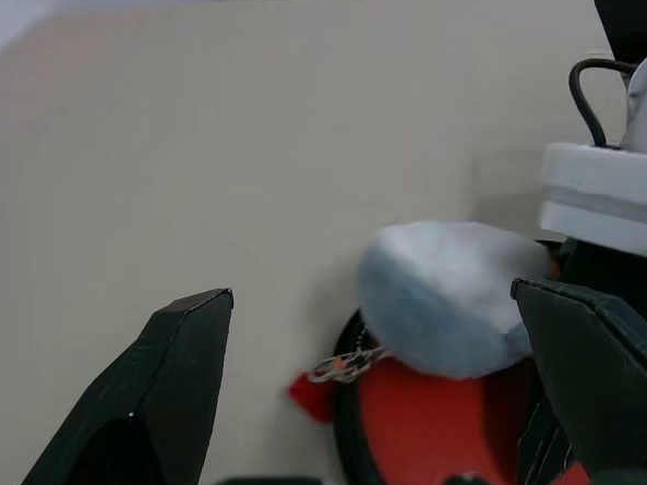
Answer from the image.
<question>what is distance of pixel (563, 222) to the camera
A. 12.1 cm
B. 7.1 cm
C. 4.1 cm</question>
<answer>A. 12.1 cm</answer>
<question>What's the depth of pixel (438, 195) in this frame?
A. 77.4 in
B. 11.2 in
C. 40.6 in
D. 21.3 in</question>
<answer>B. 11.2 in</answer>
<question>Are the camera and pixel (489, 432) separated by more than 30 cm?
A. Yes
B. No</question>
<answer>B. No</answer>
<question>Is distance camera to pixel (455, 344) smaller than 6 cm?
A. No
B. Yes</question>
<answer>A. No</answer>
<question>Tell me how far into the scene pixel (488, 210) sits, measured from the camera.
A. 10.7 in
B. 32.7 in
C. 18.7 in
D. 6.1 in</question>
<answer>A. 10.7 in</answer>
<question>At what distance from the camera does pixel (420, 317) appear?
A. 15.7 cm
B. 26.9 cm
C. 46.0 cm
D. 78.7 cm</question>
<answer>A. 15.7 cm</answer>
